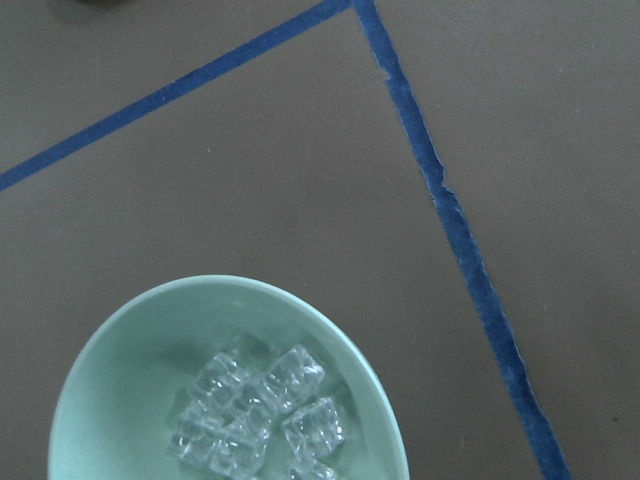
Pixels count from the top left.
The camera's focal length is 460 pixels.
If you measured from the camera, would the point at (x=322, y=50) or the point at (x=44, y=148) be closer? The point at (x=322, y=50), it seems.
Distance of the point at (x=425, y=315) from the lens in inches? 7.8 inches or so.
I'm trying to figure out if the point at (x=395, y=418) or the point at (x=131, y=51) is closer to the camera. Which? The point at (x=395, y=418) is the nearer one.
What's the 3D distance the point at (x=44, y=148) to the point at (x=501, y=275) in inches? 10.2 inches or so.
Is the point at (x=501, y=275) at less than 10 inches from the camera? yep
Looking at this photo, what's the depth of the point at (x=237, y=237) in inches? Roughly 9.0 inches from the viewpoint.
